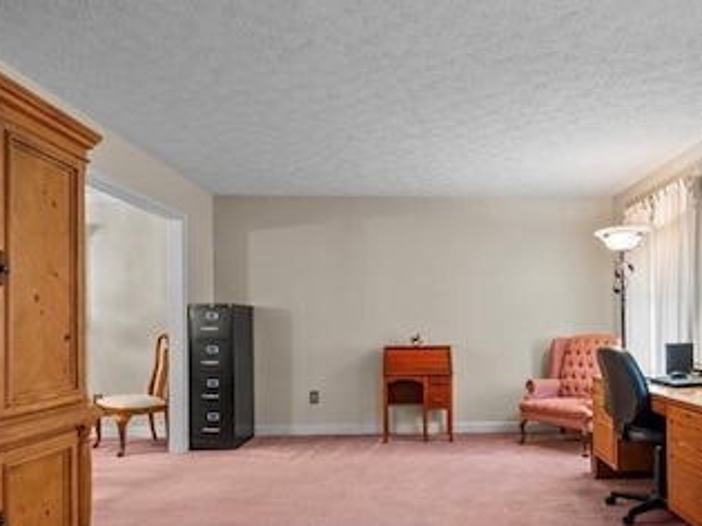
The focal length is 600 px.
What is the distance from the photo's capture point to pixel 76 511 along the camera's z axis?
2.60m

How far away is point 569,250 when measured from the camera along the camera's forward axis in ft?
19.5

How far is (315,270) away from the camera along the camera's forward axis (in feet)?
20.3

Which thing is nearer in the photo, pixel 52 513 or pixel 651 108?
pixel 52 513

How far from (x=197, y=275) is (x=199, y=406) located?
1.24 metres

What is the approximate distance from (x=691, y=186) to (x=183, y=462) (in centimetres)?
445

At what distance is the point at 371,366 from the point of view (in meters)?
6.02

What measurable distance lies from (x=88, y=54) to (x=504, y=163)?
2968 mm

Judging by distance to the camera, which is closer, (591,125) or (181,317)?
(591,125)

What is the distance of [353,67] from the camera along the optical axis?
3165mm

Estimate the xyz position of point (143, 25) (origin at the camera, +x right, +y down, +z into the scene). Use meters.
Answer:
(-0.85, -0.99, 2.85)

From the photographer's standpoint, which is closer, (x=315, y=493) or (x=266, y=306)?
(x=315, y=493)

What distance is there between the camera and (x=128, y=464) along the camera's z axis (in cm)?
499

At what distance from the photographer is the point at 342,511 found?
3.41 m

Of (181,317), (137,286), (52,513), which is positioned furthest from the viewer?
(137,286)

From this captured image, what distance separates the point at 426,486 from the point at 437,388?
1.70m

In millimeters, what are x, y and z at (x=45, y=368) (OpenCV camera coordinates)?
(-1176, 436, 2504)

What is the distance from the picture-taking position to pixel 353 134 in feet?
13.9

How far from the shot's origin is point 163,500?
3845 mm

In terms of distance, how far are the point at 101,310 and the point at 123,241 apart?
0.76 meters

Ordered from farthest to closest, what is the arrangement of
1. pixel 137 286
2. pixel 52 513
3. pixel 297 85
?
pixel 137 286 > pixel 297 85 > pixel 52 513

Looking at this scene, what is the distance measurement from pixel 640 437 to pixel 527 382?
2.60m

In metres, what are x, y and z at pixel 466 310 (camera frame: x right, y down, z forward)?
(1.22, 0.51, 5.99)
